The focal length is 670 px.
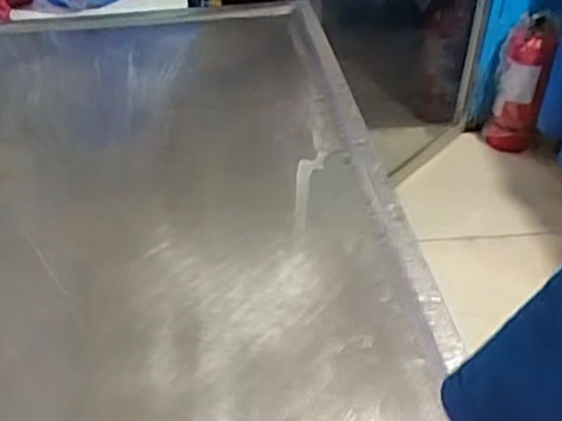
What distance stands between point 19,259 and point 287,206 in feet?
1.123

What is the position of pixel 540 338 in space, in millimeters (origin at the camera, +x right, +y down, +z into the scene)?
(110, 55, 302)

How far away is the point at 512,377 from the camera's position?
1.038ft

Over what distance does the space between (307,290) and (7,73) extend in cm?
92.6

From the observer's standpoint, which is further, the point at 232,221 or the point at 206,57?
the point at 206,57

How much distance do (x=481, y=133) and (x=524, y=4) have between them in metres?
0.441

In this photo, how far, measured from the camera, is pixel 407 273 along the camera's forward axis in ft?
2.214

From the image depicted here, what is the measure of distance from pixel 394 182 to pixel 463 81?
55.8 cm

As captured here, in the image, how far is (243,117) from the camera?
0.900m

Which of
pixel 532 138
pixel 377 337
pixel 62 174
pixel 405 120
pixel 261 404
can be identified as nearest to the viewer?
pixel 261 404

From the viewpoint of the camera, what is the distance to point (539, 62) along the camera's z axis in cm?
222.9

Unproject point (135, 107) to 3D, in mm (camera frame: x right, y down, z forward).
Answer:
(-289, -205, 1320)

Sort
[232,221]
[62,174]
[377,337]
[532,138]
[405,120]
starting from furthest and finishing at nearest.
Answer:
[405,120]
[532,138]
[62,174]
[232,221]
[377,337]

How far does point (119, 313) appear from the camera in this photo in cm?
62.9

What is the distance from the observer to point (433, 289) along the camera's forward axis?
65.9 centimetres

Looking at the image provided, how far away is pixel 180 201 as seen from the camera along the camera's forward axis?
0.772 metres

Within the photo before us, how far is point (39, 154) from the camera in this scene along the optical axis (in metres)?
1.064

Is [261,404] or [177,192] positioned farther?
[177,192]

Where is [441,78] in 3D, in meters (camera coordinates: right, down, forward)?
(0.584, -0.487, 2.558)

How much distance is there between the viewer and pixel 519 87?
2270 mm

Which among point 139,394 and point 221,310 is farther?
point 221,310

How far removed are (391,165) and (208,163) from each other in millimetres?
1419

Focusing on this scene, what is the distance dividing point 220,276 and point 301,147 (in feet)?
0.834
